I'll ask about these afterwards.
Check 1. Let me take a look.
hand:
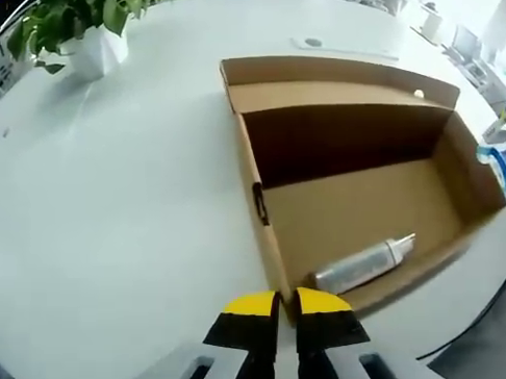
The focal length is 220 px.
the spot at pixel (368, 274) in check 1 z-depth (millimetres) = 162
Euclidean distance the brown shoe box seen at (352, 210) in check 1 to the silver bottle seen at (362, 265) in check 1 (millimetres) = 69
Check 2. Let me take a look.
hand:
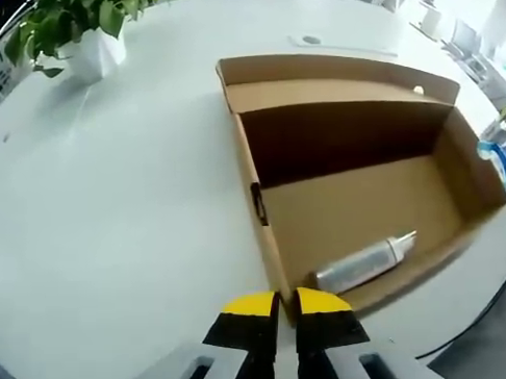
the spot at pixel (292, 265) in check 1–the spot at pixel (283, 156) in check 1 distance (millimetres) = 104
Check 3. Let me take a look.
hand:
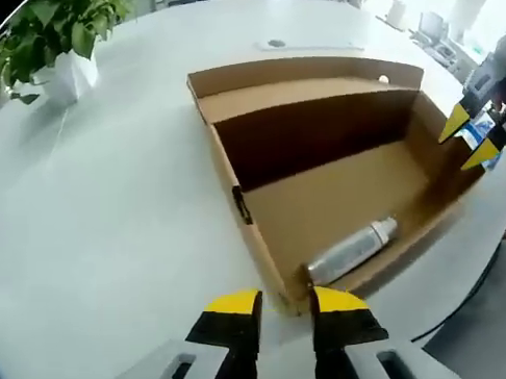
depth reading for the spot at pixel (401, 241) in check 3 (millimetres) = 205
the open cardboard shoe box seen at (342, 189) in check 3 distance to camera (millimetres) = 240
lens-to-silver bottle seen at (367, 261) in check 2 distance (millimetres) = 165
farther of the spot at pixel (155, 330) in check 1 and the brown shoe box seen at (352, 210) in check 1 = brown shoe box seen at (352, 210) in check 1
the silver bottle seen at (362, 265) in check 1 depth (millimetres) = 165
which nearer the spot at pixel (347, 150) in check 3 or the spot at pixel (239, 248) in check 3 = spot at pixel (239, 248) in check 3
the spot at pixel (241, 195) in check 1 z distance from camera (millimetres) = 229
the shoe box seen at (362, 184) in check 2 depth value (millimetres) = 229
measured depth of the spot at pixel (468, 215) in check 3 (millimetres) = 222
